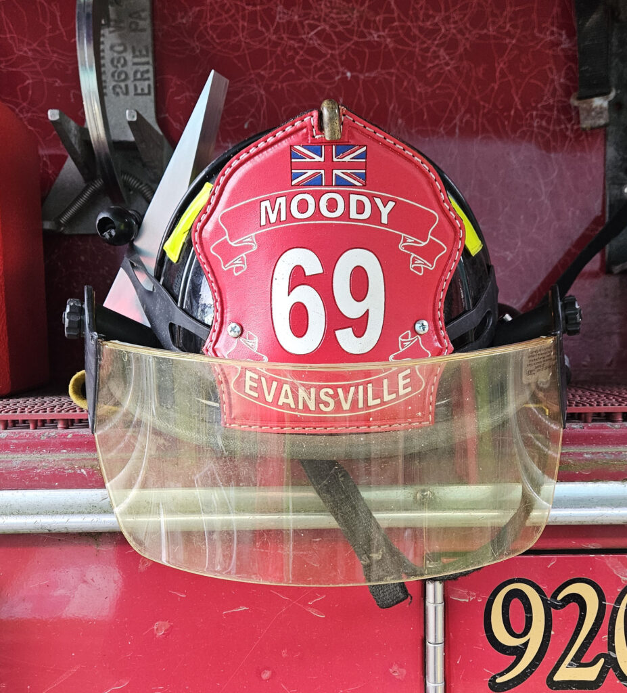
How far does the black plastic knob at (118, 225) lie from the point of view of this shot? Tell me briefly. It's about 0.561 meters away.
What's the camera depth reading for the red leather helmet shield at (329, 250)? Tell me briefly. 0.445 meters.
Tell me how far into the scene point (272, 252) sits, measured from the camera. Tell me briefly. 0.448 meters, roughly.
